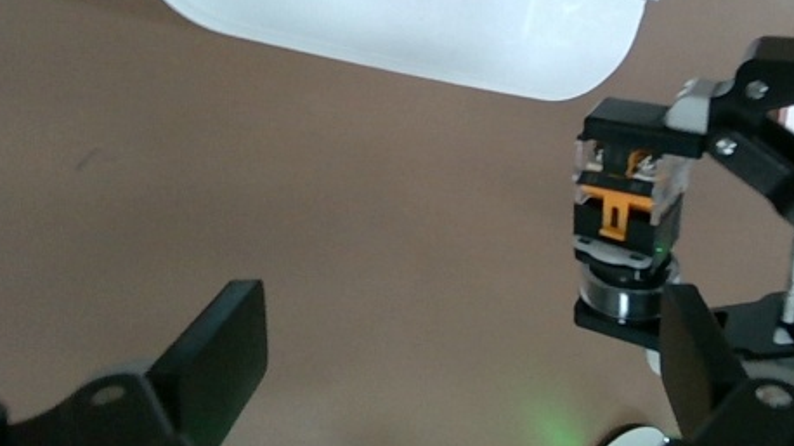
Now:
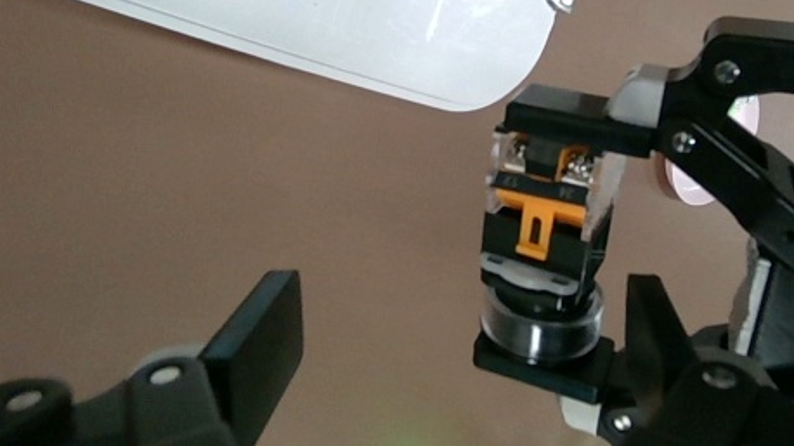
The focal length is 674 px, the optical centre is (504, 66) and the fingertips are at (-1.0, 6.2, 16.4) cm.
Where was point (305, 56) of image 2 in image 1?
[416, 64]
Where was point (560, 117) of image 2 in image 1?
[626, 127]
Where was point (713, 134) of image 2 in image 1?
[752, 139]
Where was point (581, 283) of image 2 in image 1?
[655, 258]
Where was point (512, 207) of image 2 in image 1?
[595, 198]
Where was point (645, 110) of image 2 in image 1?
[695, 120]
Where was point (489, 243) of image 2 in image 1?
[579, 227]
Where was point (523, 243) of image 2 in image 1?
[605, 227]
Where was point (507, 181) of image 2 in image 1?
[589, 178]
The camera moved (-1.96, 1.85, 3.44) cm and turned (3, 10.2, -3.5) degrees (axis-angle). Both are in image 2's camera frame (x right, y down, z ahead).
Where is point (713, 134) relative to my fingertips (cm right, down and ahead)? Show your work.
Same point in image 1: (752, 139)
Lens distortion: small
Without the rotation = (752, 139) rotated by (-3, -10.2, 3.5) degrees = (619, 182)
Shift in x = 619 - 713 = -94 px
Pixels from centre = 619 - 504 = 115 px
Depth = (focal length · move right - pixels from centre · move ahead) / shift = (674 · (-1.96) - 115 · 3.44) / (-94) = (-1321.04 - 395.6) / (-94) = -1716.64 / (-94) = 18.3 cm
Right of the camera = (x - centre x) · depth / focal length = (713 - 504) · 18.3 / 674 = 5.7 cm
Down from the camera = (y - centre y) · depth / focal length = (134 - 66) · 18.3 / 674 = 1.8 cm
From the fingertips = (right, down, depth) - fingertips = (5.7, 1.8, 18.3) - (-1.0, 6.2, 16.4) = (6.7, -4.4, 1.9) cm
Would the fingertips close on that exact spot? no
